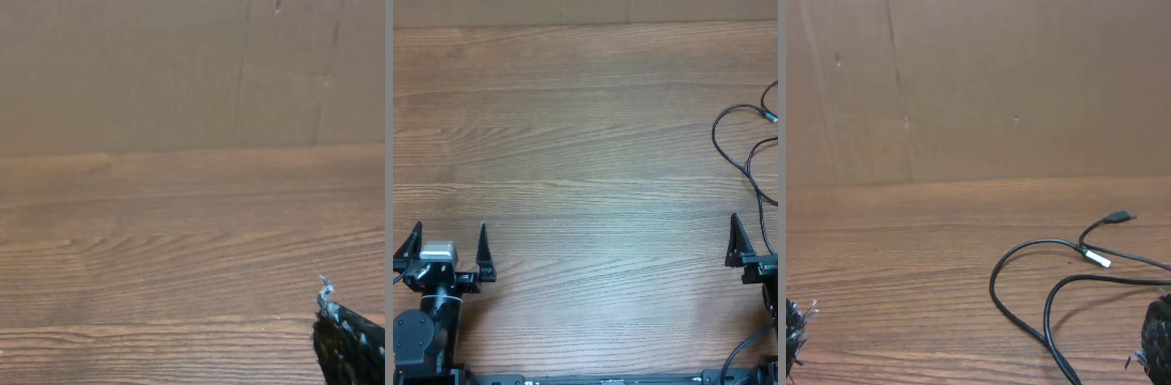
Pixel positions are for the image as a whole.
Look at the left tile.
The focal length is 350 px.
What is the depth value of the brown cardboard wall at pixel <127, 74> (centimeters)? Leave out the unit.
55.3
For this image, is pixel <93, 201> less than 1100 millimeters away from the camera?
Yes
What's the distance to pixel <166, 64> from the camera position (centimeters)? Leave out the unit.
55.5
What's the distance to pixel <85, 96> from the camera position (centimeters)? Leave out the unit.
55.9
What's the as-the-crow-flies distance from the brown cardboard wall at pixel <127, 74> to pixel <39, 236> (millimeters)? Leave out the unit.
301
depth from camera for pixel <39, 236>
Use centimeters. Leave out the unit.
39.2
